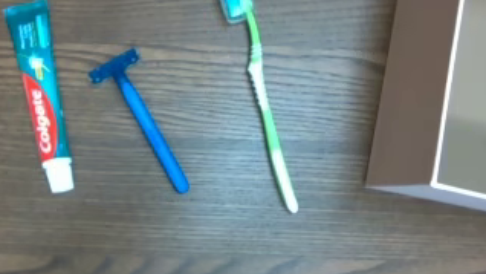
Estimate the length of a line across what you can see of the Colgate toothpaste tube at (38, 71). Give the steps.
Real size ≈ 14.5 cm
Opposite edges: (25, 3), (62, 191)
Size in the image = √((62 - 25)² + (191 - 3)²) = 192 px
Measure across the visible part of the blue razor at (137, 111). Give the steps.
Real size ≈ 10.9 cm
Opposite edges: (112, 60), (177, 192)
Size in the image = √((177 - 112)² + (192 - 60)²) = 147 px
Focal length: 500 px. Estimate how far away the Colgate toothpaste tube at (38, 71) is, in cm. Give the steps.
Depth = focal length × real size / size in the image = 500 × 14.5 / 192 = 37.8 cm
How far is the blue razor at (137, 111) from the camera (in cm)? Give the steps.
Depth = focal length × real size / size in the image = 500 × 10.9 / 147 = 37.1 cm
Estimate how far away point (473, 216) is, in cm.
38.8
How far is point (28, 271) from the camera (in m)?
0.367
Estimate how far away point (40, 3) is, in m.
0.374
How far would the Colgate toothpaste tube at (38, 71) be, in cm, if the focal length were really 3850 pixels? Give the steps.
Depth = focal length × real size / size in the image = 3850 × 14.5 / 192 = 290.8 cm
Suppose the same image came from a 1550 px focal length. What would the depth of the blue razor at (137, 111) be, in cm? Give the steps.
Depth = focal length × real size / size in the image = 1550 × 10.9 / 147 = 114.9 cm
